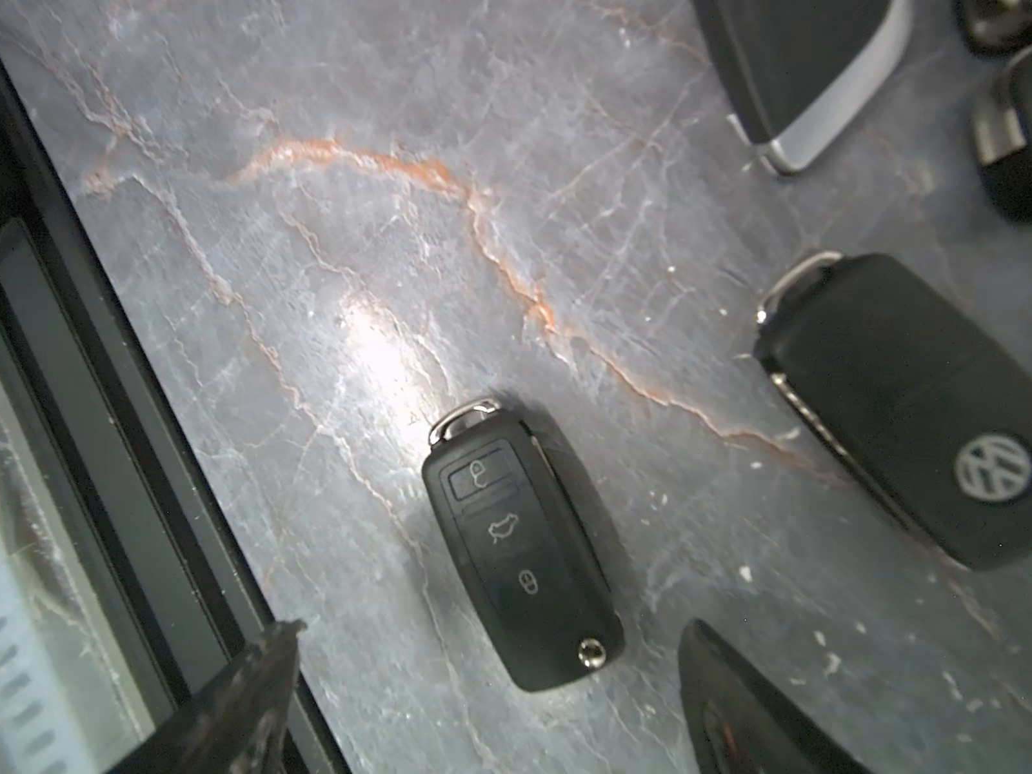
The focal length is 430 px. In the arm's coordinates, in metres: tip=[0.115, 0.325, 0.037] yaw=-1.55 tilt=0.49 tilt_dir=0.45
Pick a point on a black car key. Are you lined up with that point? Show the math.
Black car key: at (525, 560)
Where the gripper would land: (502, 603)
Gap right in the picture ~ 0.006 m
Gap up in the picture ~ 0.010 m
Picture right, in the arm's axes = (cos(yaw), sin(yaw)) = (cos(-1.55), sin(-1.55)) = (0.021, -1.000)
Picture up, in the arm's axes = (-sin(yaw), cos(yaw)) = (1.000, 0.021)
Move = gap right * picture right + gap up * picture up = 0.006 * (0.021, -1.000) + 0.010 * (1.000, 0.021) = (0.010, -0.006) m
Goal = tip + move = (0.115, 0.325) + (0.010, -0.006) = (0.125, 0.319) m
Distance to move = sqrt(0.010**2 + (-0.006)**2) = 0.012 m
Lined up (within 0.02 m)? 0.012 < 0.02, so yes
